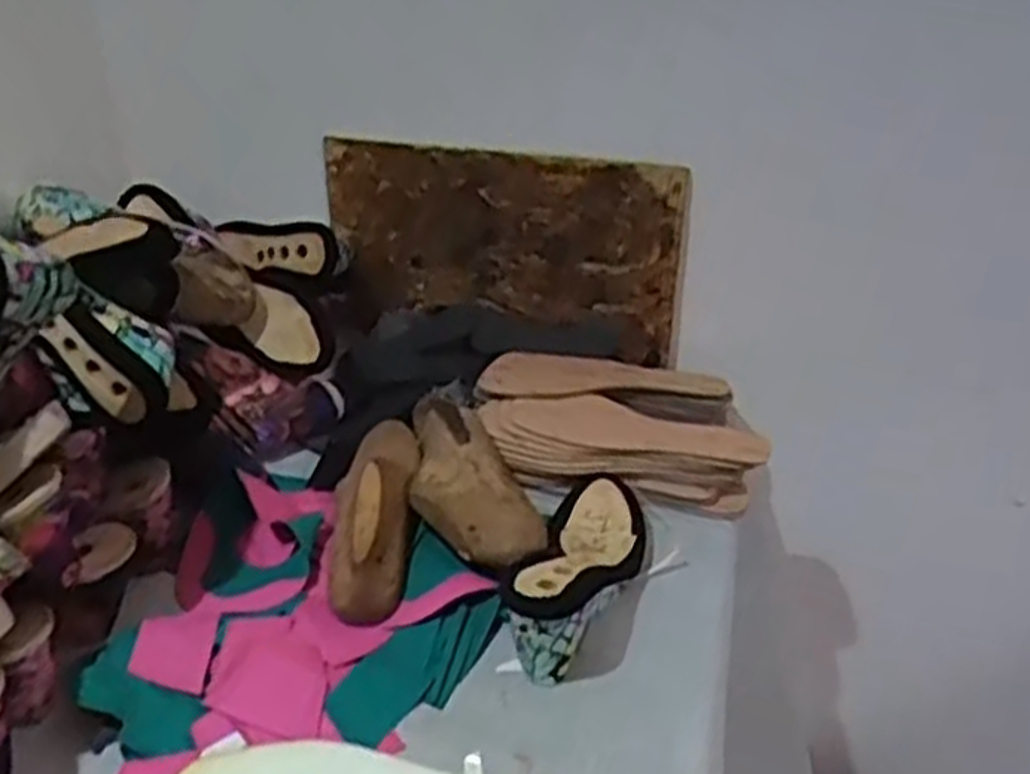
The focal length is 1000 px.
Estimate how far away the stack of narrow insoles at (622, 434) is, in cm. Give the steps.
Opposite edges: (478, 405), (770, 455)
True size ≈ 28.6 cm
Apparent size = √((770 - 478)² + (455 - 405)²) = 296 px
Depth = focal length · true size / apparent size = 1000 · 28.6 / 296 = 96.6 cm
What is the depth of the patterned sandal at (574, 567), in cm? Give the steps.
Opposite edges: (634, 493), (517, 657)
True size ≈ 16.3 cm
Apparent size = √((634 - 517)² + (657 - 493)²) = 201 px
Depth = focal length · true size / apparent size = 1000 · 16.3 / 201 = 81.1 cm
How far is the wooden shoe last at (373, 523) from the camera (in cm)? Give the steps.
Opposite edges: (385, 420), (360, 626)
True size ≈ 17.8 cm
Apparent size = √((385 - 360)² + (626 - 420)²) = 208 px
Depth = focal length · true size / apparent size = 1000 · 17.8 / 208 = 85.6 cm
